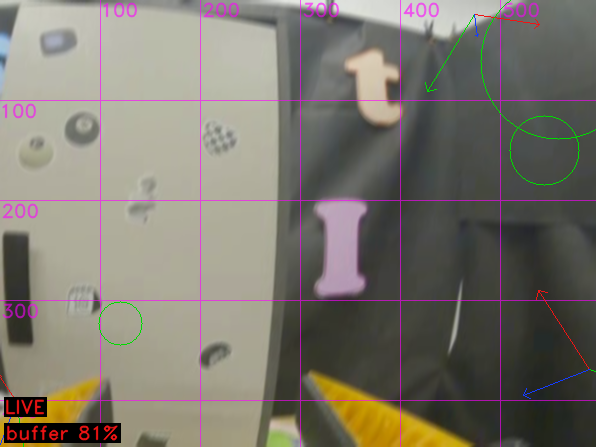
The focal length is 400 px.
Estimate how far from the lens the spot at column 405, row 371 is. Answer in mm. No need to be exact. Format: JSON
{"estimate_mm": 1172}
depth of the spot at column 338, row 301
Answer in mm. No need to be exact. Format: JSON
{"estimate_mm": 1098}
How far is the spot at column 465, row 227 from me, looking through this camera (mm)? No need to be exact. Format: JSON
{"estimate_mm": 1208}
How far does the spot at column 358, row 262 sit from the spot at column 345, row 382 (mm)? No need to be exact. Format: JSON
{"estimate_mm": 423}
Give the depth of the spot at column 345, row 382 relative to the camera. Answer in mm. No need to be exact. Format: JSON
{"estimate_mm": 1123}
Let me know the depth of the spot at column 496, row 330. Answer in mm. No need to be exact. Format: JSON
{"estimate_mm": 1067}
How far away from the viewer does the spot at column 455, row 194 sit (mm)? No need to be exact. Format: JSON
{"estimate_mm": 1217}
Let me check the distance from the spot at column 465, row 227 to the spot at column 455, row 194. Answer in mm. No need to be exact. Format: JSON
{"estimate_mm": 120}
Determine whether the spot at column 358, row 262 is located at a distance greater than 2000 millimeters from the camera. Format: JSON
{"estimate": false}
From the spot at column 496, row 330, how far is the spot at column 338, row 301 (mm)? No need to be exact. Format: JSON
{"estimate_mm": 516}
